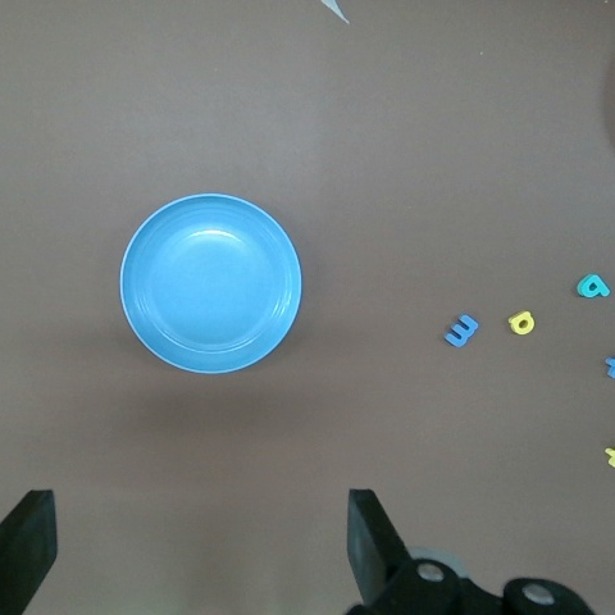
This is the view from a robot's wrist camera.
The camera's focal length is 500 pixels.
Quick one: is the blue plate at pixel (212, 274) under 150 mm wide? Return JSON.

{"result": false}

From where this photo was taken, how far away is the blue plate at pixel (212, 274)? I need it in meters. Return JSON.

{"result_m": 0.558}

